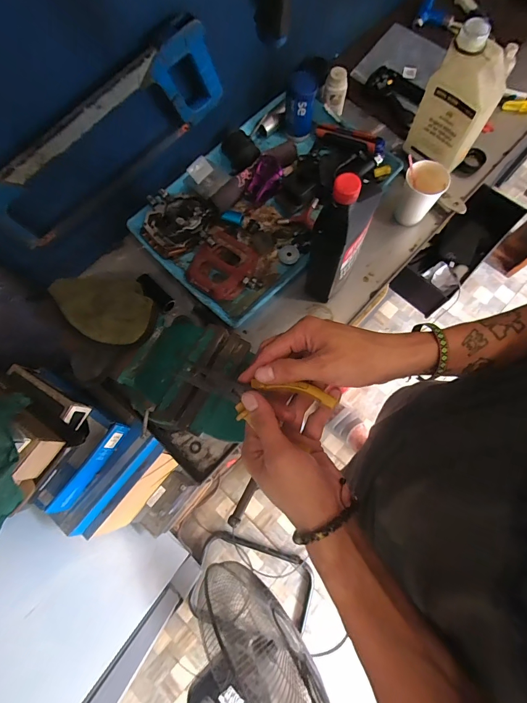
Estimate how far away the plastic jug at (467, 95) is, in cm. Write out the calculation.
Edges: (487, 18), (408, 154)
Physical size ≈ 25.9 cm
Size in the image = √((487 − 408)² + (154 − 18)²) = 157 px
Focal length ≈ 350 px
Distance = focal length × physical size ÷ size in the image = 350 × 25.9 ÷ 157 = 57.7 cm
